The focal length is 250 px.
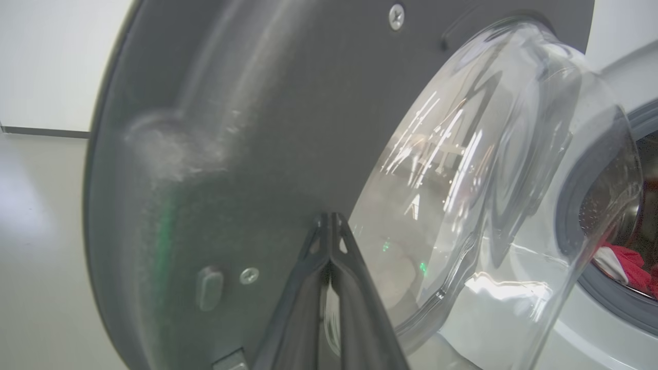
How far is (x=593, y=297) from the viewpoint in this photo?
1.117ft
